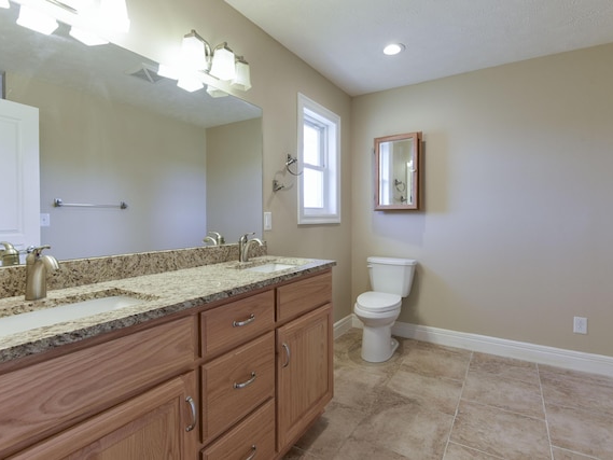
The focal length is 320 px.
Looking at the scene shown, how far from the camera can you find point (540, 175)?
236cm

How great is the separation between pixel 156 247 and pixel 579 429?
2.36m

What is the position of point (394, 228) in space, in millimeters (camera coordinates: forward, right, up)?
(2958, 827, 10)

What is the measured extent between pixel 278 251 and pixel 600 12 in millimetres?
2419

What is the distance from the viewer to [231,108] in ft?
6.24

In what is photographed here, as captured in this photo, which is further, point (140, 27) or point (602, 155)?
point (602, 155)

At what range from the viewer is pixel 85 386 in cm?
76

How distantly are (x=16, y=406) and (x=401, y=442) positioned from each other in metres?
1.58

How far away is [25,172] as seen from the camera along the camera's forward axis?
115 cm

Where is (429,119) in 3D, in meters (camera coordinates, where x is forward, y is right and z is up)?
(2.76, 1.08, 0.97)

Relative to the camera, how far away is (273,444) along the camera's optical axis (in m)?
1.35

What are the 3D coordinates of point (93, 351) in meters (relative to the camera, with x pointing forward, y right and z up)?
(0.77, -0.50, -0.29)

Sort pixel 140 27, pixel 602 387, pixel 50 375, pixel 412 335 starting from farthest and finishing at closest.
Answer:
1. pixel 412 335
2. pixel 602 387
3. pixel 140 27
4. pixel 50 375

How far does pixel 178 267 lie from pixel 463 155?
234cm

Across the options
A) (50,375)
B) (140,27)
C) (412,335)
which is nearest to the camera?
(50,375)

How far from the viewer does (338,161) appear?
9.68 feet

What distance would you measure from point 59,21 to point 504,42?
8.26 feet

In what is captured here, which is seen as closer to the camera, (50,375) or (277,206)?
(50,375)

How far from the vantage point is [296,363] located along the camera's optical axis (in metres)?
1.49

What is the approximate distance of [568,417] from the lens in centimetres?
174

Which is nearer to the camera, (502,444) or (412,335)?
(502,444)

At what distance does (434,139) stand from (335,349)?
1.99 metres

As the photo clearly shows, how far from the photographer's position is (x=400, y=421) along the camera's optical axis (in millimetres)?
1750
